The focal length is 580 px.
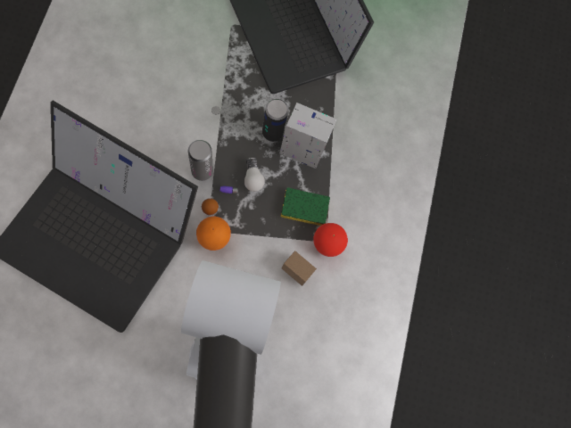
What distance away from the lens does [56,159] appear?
1.332 metres

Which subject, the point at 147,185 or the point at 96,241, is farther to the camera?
the point at 96,241

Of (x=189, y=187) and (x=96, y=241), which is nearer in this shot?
(x=189, y=187)

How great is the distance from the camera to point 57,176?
1.362 meters

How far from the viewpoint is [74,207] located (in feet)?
4.415

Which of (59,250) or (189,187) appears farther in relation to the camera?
(59,250)

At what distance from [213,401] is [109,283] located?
58.9cm

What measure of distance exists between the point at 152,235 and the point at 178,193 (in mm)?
180

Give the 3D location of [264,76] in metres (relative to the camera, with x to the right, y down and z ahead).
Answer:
(-0.053, -0.351, 1.484)

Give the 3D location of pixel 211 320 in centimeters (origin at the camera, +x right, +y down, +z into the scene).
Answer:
(-10.1, 14.6, 79.9)

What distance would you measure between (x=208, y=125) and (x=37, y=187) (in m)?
0.426

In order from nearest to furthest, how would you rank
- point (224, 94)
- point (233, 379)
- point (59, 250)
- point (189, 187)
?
point (233, 379) → point (189, 187) → point (59, 250) → point (224, 94)

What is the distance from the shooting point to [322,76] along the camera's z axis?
4.925 ft

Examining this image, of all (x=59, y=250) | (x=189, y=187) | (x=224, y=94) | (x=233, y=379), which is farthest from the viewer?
(x=224, y=94)

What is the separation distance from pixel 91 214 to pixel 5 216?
0.194 m

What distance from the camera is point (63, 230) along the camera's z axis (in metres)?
1.329

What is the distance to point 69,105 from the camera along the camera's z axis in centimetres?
142.6

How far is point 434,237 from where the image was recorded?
2.246 metres

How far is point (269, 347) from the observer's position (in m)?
1.316

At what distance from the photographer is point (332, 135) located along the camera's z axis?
1470 millimetres

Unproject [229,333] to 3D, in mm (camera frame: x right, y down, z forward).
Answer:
(-77, 165, 805)

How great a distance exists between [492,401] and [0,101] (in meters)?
2.144

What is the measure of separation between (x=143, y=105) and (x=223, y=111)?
0.199 metres
